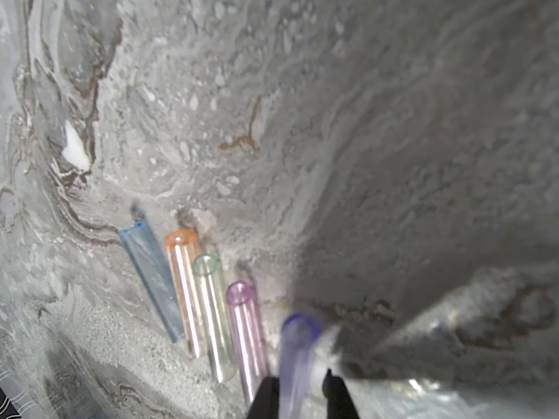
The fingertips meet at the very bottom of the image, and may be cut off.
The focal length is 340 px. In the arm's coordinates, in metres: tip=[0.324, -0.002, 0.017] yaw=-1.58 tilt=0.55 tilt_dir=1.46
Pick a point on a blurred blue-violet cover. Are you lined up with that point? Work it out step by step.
Blurred blue-violet cover: at (296, 359)
Going straight down, the gripper lands at: (328, 370)
Gap right in the image ≈ -0.010 m
Gap up in the image ≈ 0.000 m
Image right, in the arm's axes = (cos(yaw), sin(yaw)) = (cos(-1.58), sin(-1.58)) = (-0.009, -1.000)
Image up, in the arm's axes = (-sin(yaw), cos(yaw)) = (1.000, -0.009)
Move = gap right × image right + gap up × image up = -0.010 × (-0.009, -1.000) + 0.000 × (1.000, -0.009) = (0.000, 0.010) m
Goal = tip + move = (0.324, -0.002) + (0.000, 0.010) = (0.324, 0.008) m
Distance to move = √(0.000² + 0.010²) = 0.010 m
Lined up (within 0.02 m)? 0.010 < 0.02, so yes
